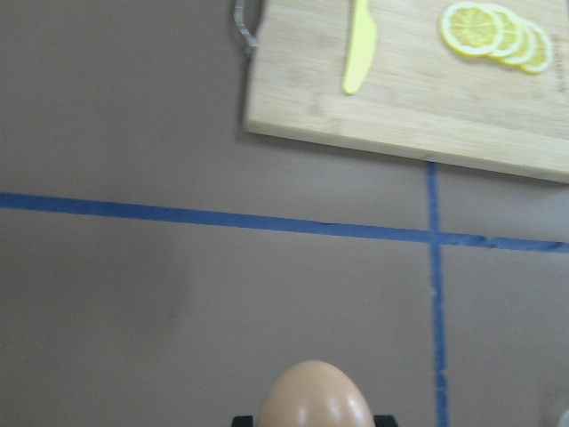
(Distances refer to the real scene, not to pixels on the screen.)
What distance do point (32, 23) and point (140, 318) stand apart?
0.226 m

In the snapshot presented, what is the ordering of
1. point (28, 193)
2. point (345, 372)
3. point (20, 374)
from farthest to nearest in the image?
point (345, 372) > point (28, 193) > point (20, 374)

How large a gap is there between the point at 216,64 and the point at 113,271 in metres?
0.176

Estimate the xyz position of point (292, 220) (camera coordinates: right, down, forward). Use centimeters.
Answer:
(0.5, 0.3, 31.0)

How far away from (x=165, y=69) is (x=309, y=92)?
0.366ft

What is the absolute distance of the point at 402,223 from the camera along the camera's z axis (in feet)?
1.100

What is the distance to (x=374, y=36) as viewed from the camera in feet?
1.157

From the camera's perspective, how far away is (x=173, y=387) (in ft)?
0.855

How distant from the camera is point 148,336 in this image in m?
0.264

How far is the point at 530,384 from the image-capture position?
1.081ft

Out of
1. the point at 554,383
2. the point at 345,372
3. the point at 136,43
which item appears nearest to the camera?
the point at 345,372

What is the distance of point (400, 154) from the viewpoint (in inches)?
13.57

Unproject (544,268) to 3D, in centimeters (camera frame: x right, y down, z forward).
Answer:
(22.9, 4.6, 36.3)

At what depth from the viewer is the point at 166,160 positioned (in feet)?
0.975

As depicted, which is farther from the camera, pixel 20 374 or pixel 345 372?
pixel 345 372

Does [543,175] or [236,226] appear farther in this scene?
[543,175]

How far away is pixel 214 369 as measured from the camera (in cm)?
27.0

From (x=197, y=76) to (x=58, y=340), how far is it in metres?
0.208

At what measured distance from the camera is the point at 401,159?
351mm

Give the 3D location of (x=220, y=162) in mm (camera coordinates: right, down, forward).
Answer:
(-48, -40, 307)

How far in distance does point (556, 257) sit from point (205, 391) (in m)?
0.321

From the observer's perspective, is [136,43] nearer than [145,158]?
No

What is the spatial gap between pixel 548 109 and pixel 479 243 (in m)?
0.156
